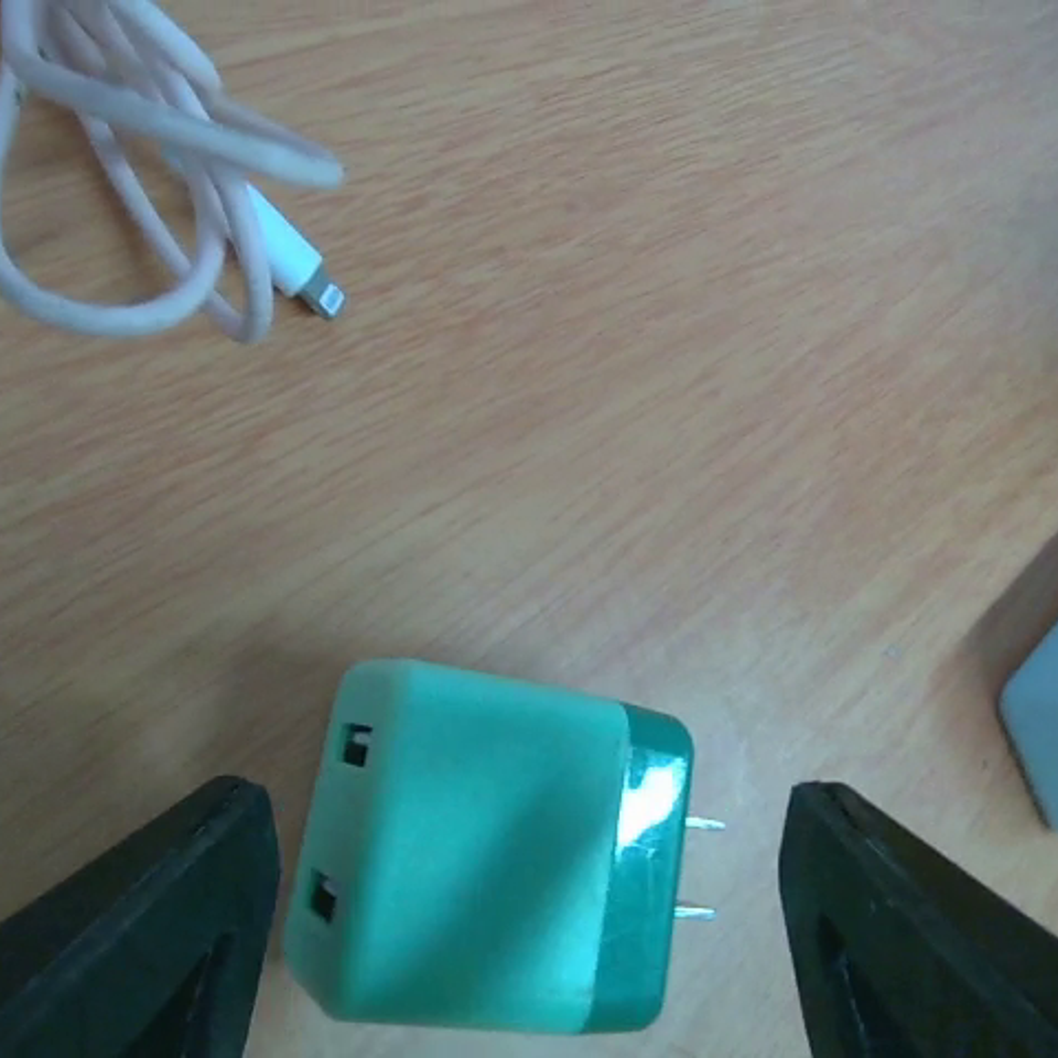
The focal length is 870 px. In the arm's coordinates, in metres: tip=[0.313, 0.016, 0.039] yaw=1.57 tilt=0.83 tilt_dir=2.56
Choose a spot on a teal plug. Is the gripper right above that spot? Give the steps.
Teal plug: pixel (490, 860)
Going straight down, the gripper lands at: (504, 821)
Gap right in the picture ≈ -0.002 m
Gap up in the picture ≈ -0.004 m
Picture right, in the arm's axes = (cos(yaw), sin(yaw)) = (cos(1.57), sin(1.57)) = (0.001, 1.000)
Picture up, in the arm's axes = (-sin(yaw), cos(yaw)) = (-1.000, 0.001)
Move = gap right * picture right + gap up * picture up = -0.002 * (0.001, 1.000) + (-0.004) * (-1.000, 0.001) = (0.004, -0.002) m
Goal = tip + move = (0.313, 0.016) + (0.004, -0.002) = (0.317, 0.014) m
Distance to move = sqrt(0.004^2 + (-0.002)^2) = 0.004 m
Lined up (within 0.02 m)? 0.004 < 0.02, so yes
